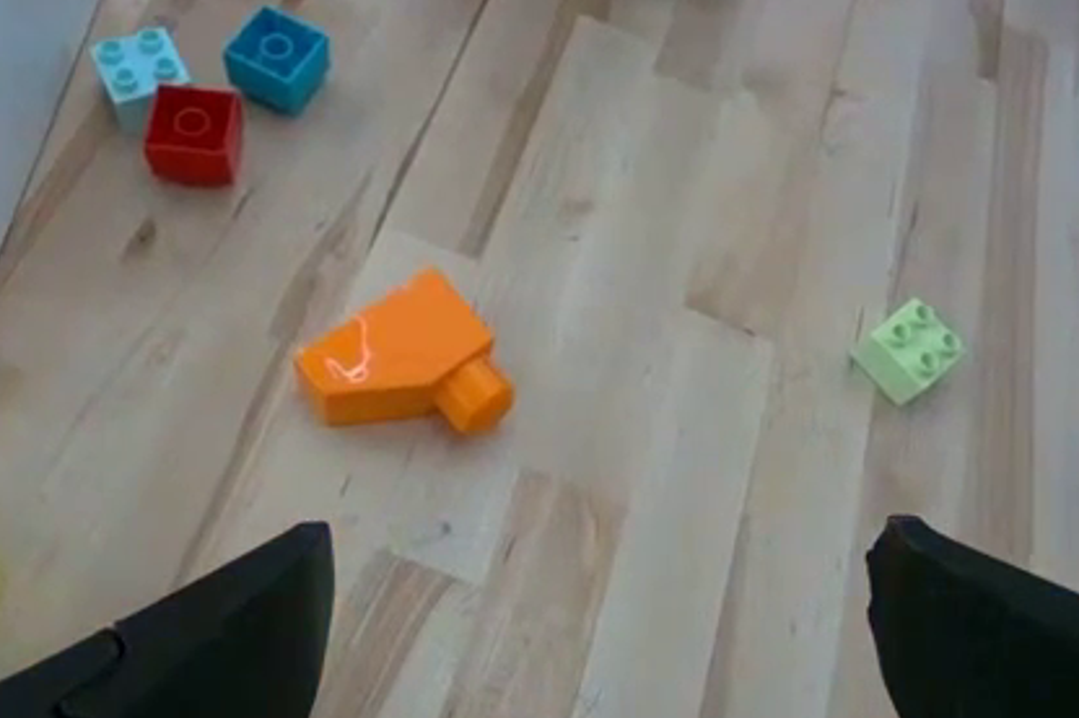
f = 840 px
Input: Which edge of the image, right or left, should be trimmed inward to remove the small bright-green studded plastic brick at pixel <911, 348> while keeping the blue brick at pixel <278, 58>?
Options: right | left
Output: right
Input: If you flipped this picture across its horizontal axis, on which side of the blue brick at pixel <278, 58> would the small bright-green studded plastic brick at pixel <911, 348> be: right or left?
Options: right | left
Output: right
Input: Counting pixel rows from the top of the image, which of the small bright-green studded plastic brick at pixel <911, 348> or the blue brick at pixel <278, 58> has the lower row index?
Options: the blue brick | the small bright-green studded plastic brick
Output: the blue brick
